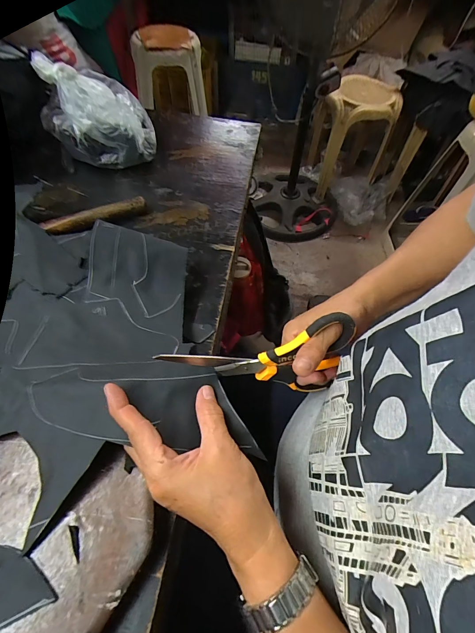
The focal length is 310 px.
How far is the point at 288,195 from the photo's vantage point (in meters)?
1.490

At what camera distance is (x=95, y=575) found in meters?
0.220

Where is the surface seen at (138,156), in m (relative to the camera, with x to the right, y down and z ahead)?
(-0.153, -0.248, 0.480)

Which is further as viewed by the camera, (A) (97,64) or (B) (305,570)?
(A) (97,64)

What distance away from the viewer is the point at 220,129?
58.2 centimetres

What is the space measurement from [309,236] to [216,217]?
1.091 meters

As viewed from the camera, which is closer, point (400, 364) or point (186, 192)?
point (400, 364)

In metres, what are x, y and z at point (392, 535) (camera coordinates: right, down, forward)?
(0.086, 0.121, 0.171)

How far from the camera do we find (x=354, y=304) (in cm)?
30.2

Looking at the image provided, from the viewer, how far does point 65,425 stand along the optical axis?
0.844ft

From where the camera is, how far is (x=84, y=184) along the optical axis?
480mm

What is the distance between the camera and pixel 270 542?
213 millimetres

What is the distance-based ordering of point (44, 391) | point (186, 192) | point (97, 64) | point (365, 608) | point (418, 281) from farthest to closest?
point (97, 64)
point (186, 192)
point (418, 281)
point (44, 391)
point (365, 608)

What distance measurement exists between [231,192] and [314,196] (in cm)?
117.9

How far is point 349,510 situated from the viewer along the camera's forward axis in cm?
21.5

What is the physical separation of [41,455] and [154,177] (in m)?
0.419

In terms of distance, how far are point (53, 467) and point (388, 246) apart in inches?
59.95

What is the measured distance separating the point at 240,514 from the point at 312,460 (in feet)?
0.289

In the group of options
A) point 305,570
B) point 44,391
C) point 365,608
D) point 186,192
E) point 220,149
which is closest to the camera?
point 365,608

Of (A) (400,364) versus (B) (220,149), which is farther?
(B) (220,149)

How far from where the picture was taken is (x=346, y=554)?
207 mm

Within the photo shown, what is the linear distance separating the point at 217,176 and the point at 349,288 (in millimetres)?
312

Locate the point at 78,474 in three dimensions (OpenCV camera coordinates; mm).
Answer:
(-123, 122, 238)
